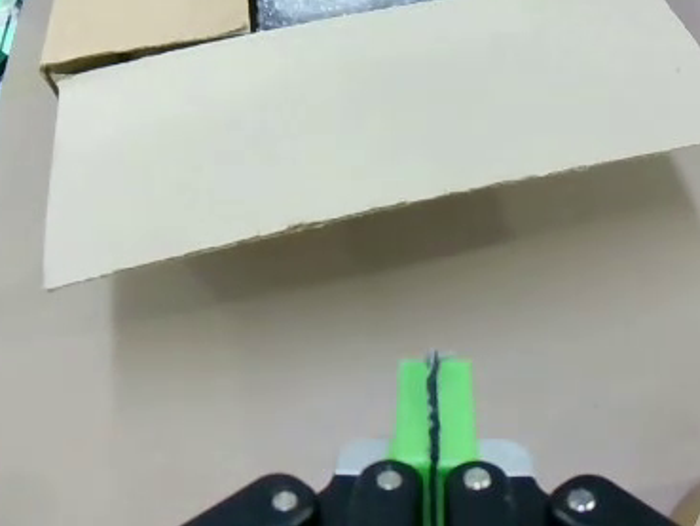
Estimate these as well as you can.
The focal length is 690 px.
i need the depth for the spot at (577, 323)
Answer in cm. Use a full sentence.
The range from the camera to the spot at (577, 323) is 35.6 centimeters.
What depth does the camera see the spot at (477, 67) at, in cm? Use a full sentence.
The spot at (477, 67) has a depth from the camera of 31.0 centimeters.
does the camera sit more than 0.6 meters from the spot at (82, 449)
No
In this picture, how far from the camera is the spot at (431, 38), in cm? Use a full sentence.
The z-distance from the camera to the spot at (431, 38) is 32.2 centimeters.
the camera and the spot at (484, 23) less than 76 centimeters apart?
Yes
